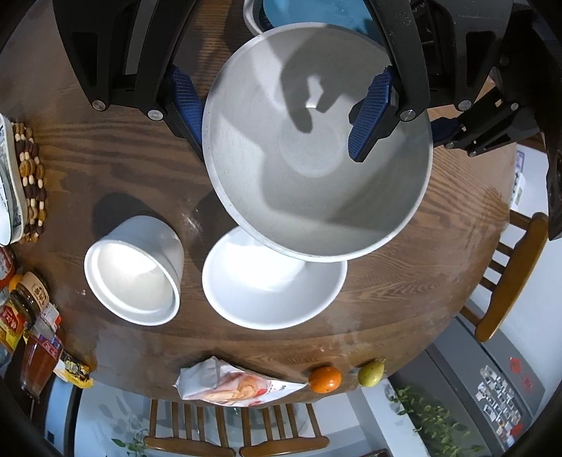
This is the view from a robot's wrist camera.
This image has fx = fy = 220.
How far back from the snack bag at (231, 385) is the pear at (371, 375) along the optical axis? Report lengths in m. 0.108
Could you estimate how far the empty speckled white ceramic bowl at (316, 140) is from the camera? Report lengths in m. 0.152
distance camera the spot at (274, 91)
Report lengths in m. 0.129
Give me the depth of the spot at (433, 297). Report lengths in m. 0.321
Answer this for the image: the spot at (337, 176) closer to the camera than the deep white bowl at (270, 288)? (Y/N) Y.
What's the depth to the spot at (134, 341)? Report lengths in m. 0.223
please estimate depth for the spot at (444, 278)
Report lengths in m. 0.301
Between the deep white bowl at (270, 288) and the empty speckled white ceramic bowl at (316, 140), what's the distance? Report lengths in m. 0.139
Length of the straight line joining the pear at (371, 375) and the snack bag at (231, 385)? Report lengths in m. 0.289
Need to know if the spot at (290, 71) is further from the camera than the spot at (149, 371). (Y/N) N.
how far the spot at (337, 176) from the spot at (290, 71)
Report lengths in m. 0.083
